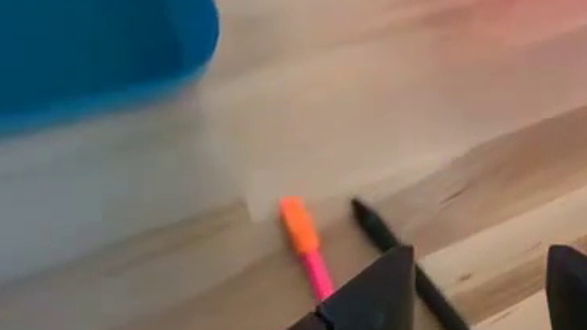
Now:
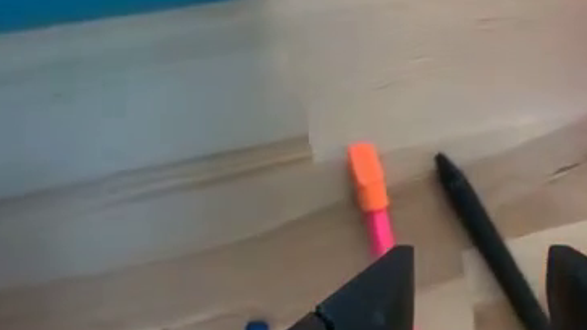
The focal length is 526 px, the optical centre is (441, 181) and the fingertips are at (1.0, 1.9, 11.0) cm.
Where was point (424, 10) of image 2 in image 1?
[326, 89]
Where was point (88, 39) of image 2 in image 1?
[49, 146]
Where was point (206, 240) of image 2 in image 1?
[168, 299]
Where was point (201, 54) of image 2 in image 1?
[147, 147]
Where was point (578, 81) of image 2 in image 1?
[453, 125]
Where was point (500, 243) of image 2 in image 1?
[412, 262]
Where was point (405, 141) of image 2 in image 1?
[325, 192]
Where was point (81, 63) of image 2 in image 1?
[45, 166]
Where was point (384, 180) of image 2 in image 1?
[313, 225]
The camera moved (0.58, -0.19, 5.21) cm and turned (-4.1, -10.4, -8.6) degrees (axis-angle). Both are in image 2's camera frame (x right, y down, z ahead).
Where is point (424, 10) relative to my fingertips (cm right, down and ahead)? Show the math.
Same point in image 1: (326, 89)
Lens distortion: small
With the camera's turn undone = (326, 89) rotated by (4.1, 10.4, 8.6) degrees = (440, 43)
Shift in y = 43 - 10 = 33 px
Pixels from centre = 43 - 181 = -138 px
Depth = (focal length * move down - pixels from centre * move ahead) / shift = (526 * (-0.19) - (-138) * 5.21) / 33 = (-99.94 - (-718.98)) / 33 = 619.04 / 33 = 18.8 cm
Right of the camera = (x - centre x) * depth / focal length = (424 - 441) * 18.8 / 526 = -0.6 cm
Down from the camera = (y - centre y) * depth / focal length = (10 - 181) * 18.8 / 526 = -6.1 cm
Offset = (right, down, depth) - fingertips = (-0.6, -6.1, 18.8) - (1.0, 1.9, 11.0) = (-1.6, -8.0, 7.8) cm
Between the fingers? no
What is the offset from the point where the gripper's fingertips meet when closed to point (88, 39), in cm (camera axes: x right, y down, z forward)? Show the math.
Same point in image 1: (49, 146)
Lens distortion: small
With the camera's turn undone = (49, 146) rotated by (4.1, 10.4, 8.6) degrees = (189, 68)
Shift in x = 189 - 88 = 101 px
Pixels from centre = 189 - 441 = -252 px
Depth = (focal length * move right - pixels from centre * move ahead) / shift = (526 * 0.58 - (-252) * 5.21) / 101 = (305.08 - (-1312.92)) / 101 = 1618 / 101 = 16.0 cm
Right of the camera: about -10.9 cm
Down from the camera: about -4.4 cm
Offset = (right, down, depth) - fingertips = (-10.9, -4.4, 16.0) - (1.0, 1.9, 11.0) = (-11.9, -6.3, 5.0) cm
Between the fingers? no
